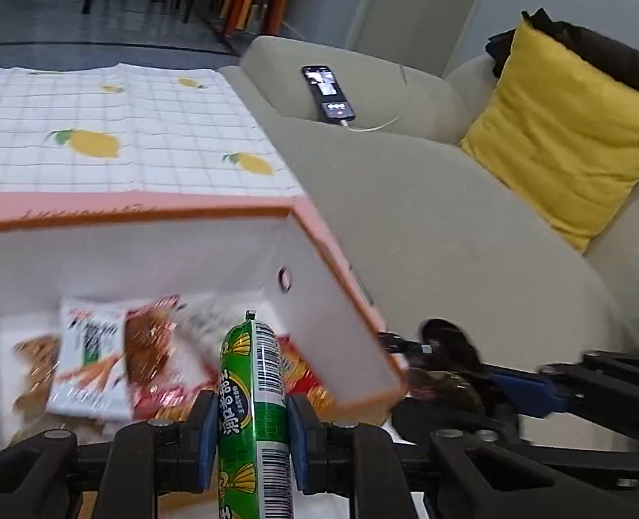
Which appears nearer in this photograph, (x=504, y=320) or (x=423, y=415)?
(x=423, y=415)

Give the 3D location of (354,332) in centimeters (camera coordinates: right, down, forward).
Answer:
(2.9, 5.9, 38.5)

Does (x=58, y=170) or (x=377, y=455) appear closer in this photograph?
(x=377, y=455)

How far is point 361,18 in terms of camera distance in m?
2.409

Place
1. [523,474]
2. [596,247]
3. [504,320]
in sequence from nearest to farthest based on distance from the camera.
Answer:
[523,474], [504,320], [596,247]

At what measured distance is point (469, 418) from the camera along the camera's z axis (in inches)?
6.57

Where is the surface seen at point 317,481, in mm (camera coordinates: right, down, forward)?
(1, 50, 99)

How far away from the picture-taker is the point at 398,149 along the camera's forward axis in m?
0.970

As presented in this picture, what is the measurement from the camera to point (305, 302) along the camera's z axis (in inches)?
17.59

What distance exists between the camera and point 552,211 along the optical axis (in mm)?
958

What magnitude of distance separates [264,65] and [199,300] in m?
0.759

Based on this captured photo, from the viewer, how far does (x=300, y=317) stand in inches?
17.90

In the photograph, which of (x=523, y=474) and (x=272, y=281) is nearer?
(x=523, y=474)

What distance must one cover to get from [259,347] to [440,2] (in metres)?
2.973

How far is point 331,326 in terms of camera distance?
0.413m

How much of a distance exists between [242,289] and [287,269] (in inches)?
2.50

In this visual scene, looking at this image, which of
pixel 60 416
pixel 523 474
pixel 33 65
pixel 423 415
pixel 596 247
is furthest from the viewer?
pixel 33 65

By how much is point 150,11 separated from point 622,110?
3.091m

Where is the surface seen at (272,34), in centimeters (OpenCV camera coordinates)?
(-24.9, -135.8, 262.1)

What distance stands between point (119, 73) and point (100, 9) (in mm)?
2481

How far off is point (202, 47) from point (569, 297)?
2412 millimetres

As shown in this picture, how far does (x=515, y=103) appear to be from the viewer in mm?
1010

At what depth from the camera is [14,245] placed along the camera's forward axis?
32.4cm
